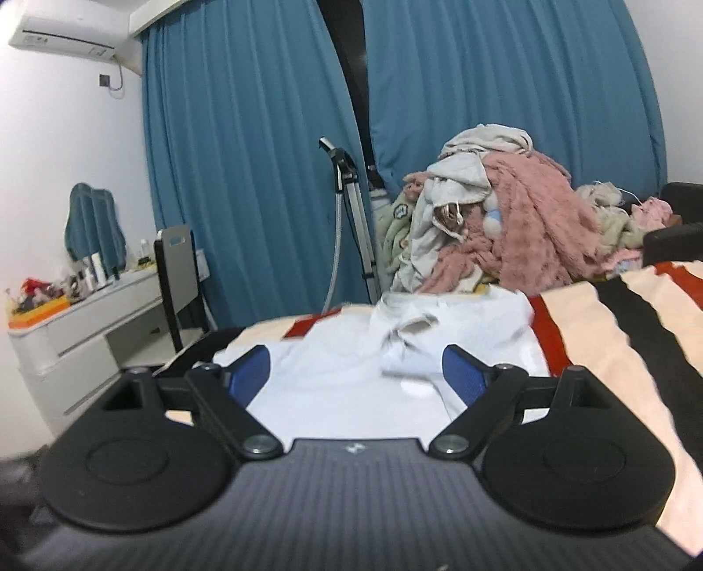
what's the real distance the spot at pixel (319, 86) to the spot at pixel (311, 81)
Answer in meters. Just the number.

0.06

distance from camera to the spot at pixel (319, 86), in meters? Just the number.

1.55

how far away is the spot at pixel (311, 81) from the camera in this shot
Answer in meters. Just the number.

1.55

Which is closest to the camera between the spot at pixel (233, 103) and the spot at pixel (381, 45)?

spot at pixel (381, 45)

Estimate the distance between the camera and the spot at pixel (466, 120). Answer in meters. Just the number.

1.46

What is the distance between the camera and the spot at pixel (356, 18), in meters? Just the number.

1.44

